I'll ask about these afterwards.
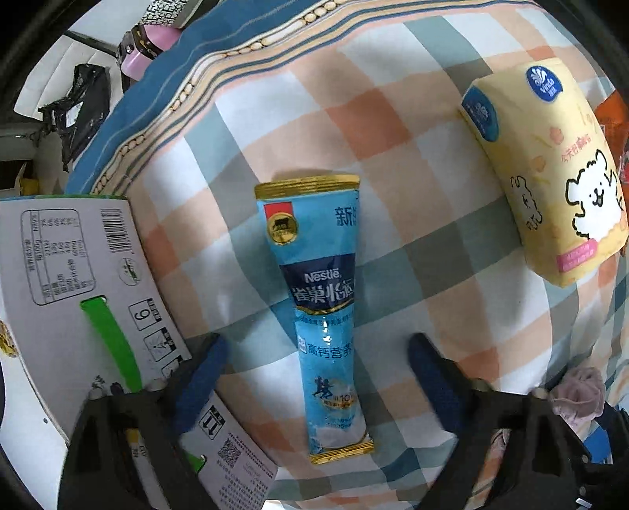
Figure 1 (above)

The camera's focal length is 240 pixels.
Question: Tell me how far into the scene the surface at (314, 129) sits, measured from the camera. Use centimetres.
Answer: 8.9 cm

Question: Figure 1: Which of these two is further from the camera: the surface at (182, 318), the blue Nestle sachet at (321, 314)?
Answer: The surface at (182, 318)

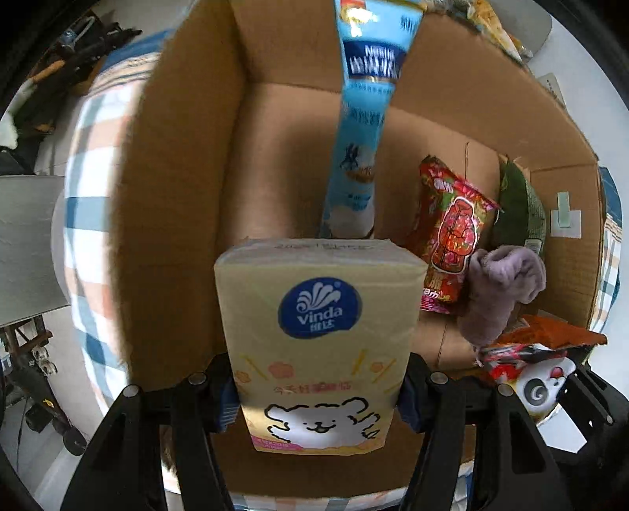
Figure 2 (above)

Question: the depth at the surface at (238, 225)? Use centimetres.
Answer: 16.3 cm

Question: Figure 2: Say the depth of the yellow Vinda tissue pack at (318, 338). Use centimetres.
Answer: 7.3 cm

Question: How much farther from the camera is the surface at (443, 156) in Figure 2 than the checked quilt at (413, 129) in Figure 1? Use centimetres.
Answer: 9.1 cm

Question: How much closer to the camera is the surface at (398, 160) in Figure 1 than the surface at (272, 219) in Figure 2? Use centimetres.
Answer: 7.9 cm

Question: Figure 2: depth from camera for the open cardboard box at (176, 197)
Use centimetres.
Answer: 9.9 cm

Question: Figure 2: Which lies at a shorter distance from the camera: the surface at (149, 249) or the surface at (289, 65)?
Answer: The surface at (149, 249)

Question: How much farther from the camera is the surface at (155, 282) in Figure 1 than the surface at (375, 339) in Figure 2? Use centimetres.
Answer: 4.4 cm

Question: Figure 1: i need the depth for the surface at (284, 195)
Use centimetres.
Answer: 8.1 cm

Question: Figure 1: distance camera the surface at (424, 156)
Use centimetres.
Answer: 8.5 cm

